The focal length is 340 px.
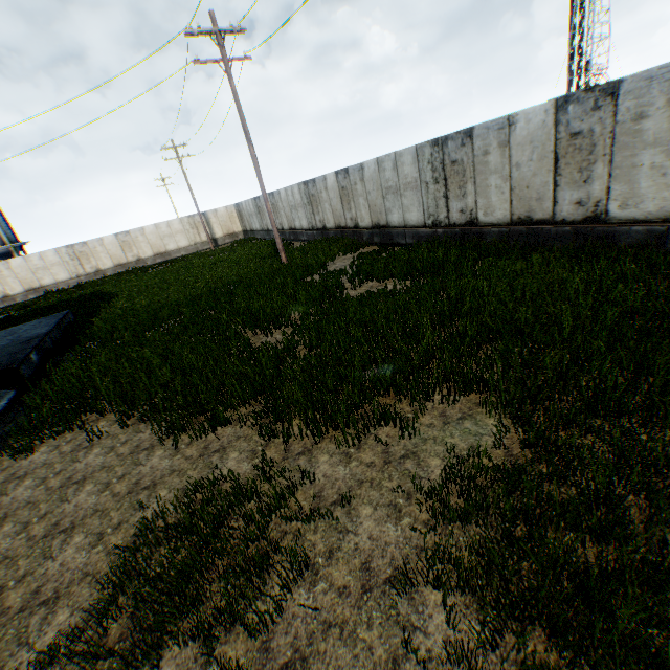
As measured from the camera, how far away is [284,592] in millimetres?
2953

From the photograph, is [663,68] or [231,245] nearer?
[663,68]

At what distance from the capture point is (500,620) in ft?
8.23

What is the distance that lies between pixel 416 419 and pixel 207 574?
2.95 m

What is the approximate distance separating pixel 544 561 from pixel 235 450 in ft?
12.9

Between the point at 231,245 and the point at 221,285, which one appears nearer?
the point at 221,285

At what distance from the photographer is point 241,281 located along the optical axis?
15.6 metres

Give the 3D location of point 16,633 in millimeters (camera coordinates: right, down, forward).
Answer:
(-3100, 2907, 3258)

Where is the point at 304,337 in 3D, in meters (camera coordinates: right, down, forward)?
(-0.70, 0.06, 7.61)

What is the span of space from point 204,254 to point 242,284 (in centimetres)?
1916

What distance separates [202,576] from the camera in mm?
3197

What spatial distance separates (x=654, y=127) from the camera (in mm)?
6789

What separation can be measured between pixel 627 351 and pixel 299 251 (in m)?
15.7

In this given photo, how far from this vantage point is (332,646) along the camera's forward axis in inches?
102

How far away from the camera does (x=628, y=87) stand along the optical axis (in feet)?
22.6

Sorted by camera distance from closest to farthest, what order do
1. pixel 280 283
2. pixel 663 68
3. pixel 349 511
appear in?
pixel 349 511
pixel 663 68
pixel 280 283

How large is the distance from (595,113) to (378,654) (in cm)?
1045

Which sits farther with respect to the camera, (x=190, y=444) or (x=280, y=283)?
(x=280, y=283)

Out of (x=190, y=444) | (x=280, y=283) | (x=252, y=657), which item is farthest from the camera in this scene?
(x=280, y=283)

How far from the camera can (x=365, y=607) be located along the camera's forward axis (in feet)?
9.13

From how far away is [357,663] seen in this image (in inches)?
97.5

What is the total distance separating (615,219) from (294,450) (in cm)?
903

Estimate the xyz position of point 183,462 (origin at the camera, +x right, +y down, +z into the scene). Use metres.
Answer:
(-2.26, 1.90, 5.02)
